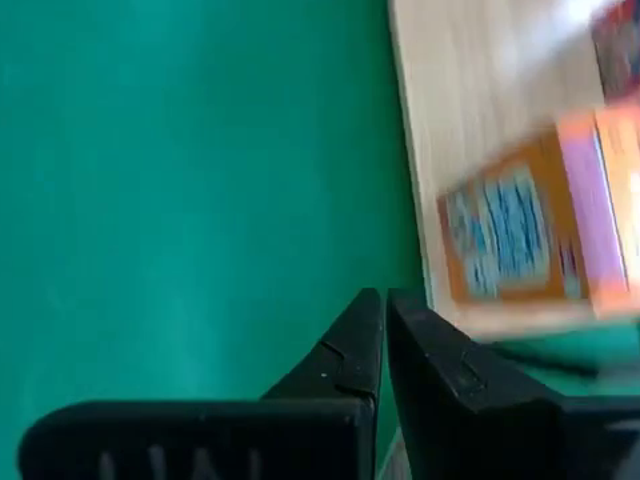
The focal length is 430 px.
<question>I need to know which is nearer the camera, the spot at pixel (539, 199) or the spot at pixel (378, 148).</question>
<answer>The spot at pixel (539, 199) is in front.</answer>
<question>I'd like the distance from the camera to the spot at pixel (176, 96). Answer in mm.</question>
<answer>Roughly 309 millimeters from the viewpoint.</answer>
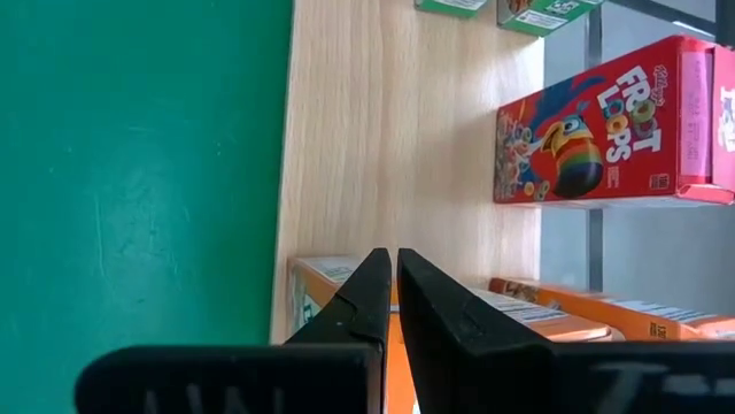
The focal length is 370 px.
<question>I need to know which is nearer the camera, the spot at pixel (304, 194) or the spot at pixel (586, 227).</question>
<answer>The spot at pixel (304, 194) is in front.</answer>
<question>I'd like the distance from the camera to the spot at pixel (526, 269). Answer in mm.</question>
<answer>Roughly 275 millimeters from the viewpoint.</answer>
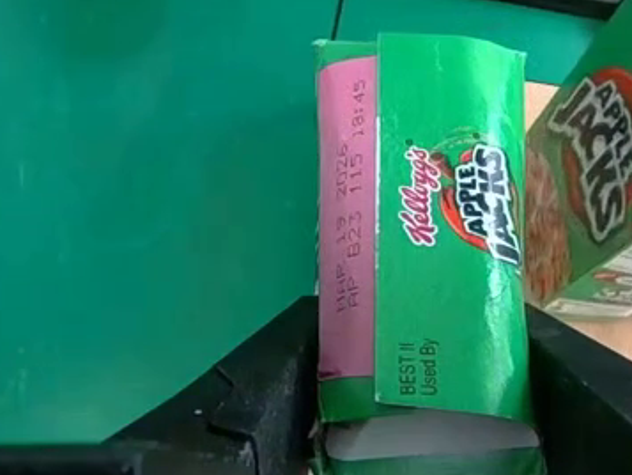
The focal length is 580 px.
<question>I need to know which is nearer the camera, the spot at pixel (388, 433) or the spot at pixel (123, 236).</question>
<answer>The spot at pixel (388, 433) is in front.</answer>
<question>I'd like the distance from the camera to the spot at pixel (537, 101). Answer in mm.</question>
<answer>Roughly 270 millimeters from the viewpoint.</answer>
